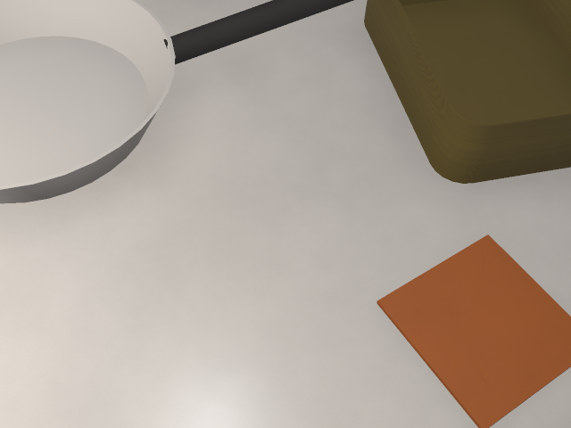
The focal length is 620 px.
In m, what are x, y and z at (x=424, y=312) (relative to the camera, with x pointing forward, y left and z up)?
(0.406, -0.091, -0.065)

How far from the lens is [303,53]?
0.56m

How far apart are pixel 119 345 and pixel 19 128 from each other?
212 mm

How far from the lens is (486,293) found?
41.6 centimetres

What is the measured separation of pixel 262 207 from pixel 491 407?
20.4cm

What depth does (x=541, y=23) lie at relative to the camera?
0.59m

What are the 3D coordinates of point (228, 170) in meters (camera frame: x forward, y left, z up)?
(0.479, 0.044, 0.033)

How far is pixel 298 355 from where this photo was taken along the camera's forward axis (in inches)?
15.35

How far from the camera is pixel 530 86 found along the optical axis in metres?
0.54

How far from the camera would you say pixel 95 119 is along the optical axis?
502 millimetres

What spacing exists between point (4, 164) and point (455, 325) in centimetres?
35.0

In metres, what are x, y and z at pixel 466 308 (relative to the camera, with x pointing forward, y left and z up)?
(0.409, -0.119, -0.063)

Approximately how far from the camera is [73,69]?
537 mm

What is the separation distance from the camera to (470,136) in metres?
0.44

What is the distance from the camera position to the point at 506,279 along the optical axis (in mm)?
423

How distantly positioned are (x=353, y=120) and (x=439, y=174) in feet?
0.28
